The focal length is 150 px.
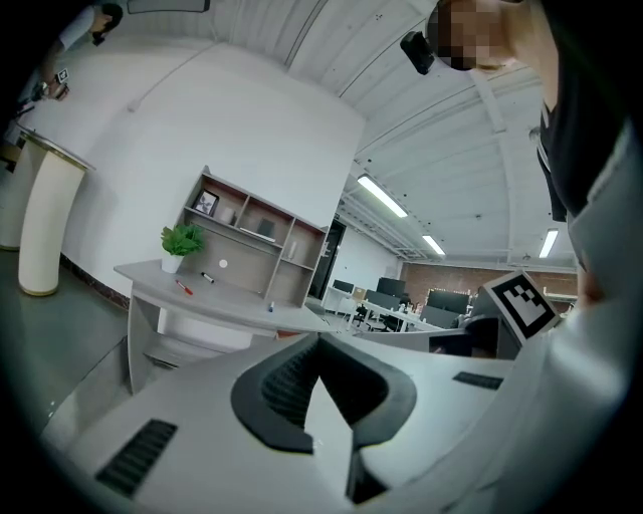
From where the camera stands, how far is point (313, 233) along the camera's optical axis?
1142 millimetres

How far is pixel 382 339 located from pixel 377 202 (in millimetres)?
3433

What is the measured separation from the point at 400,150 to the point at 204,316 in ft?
8.603

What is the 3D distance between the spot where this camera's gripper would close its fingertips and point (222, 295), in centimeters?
72.3

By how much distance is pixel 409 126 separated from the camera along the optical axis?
1348mm

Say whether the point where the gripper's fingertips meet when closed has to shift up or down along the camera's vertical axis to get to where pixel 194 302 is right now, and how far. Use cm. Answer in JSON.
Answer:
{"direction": "down", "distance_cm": 12.7}

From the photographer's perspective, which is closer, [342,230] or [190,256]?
[190,256]

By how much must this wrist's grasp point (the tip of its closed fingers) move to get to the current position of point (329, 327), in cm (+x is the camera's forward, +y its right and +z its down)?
(64.3, 4.3, 34.3)

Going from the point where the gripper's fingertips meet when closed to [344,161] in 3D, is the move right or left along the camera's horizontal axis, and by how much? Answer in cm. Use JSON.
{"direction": "right", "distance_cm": 22.6}

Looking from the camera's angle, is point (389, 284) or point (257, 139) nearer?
point (257, 139)

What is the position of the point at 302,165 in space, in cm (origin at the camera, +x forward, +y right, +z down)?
(110.4, -13.1, -70.3)

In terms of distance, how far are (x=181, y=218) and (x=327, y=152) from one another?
1221mm

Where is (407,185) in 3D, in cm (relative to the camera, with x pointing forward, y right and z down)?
(231.6, 154.7, -119.9)

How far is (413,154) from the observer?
1689 millimetres

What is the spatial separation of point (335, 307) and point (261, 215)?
3.910 metres

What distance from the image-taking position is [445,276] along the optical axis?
390.7cm

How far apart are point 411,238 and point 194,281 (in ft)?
15.598

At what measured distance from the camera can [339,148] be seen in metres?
1.264

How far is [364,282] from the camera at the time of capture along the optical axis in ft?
15.356

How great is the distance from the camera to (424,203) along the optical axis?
2.547 metres

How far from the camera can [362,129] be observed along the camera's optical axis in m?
1.417

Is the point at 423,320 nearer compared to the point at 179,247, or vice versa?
the point at 179,247

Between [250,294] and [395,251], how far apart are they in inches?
198.74

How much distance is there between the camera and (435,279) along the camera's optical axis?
414.2 cm

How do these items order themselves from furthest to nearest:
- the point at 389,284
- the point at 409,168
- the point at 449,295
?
the point at 389,284 → the point at 409,168 → the point at 449,295

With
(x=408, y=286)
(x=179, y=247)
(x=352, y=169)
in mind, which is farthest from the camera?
(x=408, y=286)

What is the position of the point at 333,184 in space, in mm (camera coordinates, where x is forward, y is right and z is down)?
(1237, 118, -597)
